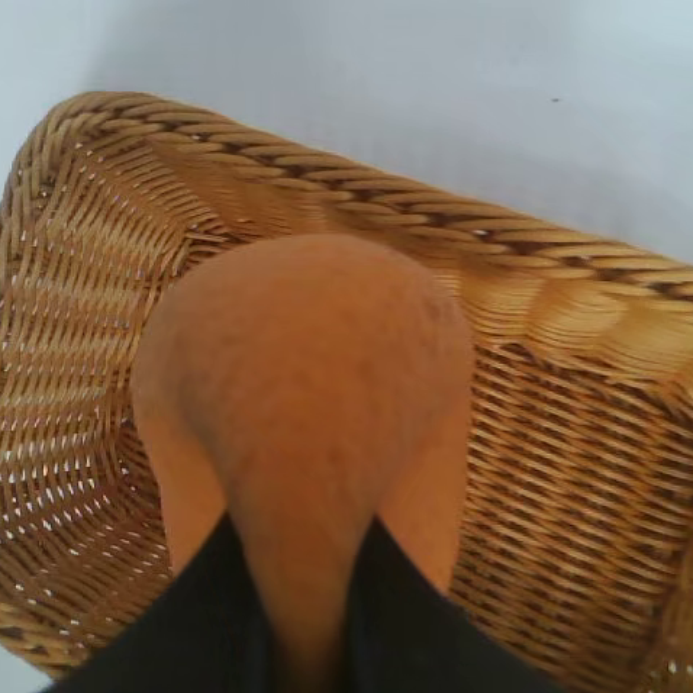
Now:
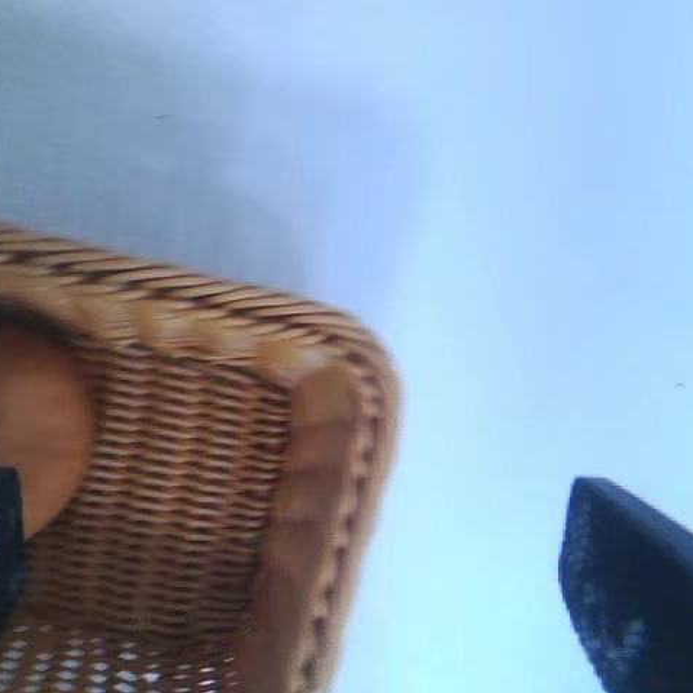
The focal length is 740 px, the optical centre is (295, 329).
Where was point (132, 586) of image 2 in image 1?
[485, 630]
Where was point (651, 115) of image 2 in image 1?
out of view
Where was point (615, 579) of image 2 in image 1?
on the gripper
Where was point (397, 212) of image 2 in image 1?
out of view
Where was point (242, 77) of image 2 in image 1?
out of view
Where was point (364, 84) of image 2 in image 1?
out of view
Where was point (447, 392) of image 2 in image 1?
out of view
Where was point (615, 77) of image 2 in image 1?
out of view
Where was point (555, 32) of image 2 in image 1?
out of view
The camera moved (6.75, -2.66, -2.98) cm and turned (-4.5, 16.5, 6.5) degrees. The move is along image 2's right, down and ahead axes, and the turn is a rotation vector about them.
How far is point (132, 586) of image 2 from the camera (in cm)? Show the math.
Match in image 1: (485, 630)
Lens distortion: small
With the camera's turn undone = (485, 630) rotated by (4.5, -16.5, -6.5) degrees = (293, 545)
Disparity in x = 293 - 132 = 161 px
Pixels from centre = 293 - 295 = -2 px
Depth = (focal length × move right - pixels from centre × move ahead) / disparity = (740 × 6.75 - (-2) × (-2.98)) / 161 = (4995 - 5.96) / 161 = 4989.04 / 161 = 31.0 cm
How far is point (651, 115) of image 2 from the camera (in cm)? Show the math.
Match in image 1: out of view, so can't triangulate
Estimated depth ≈ 32.6 cm
